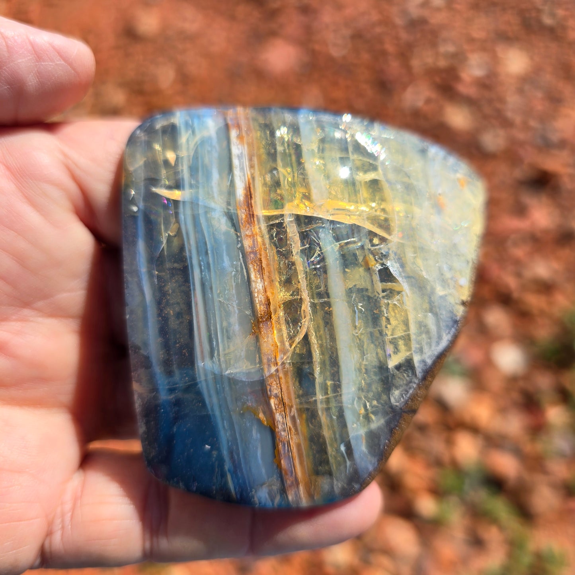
Of the pair the point at (31, 332) and the small pebble at pixel (509, 358), the one farther out is the small pebble at pixel (509, 358).
Measured in 3D, the distance from the small pebble at pixel (509, 358) to the point at (441, 223) is 169 mm.
The z-distance from the camera to the point at (10, 418) is 324 mm.
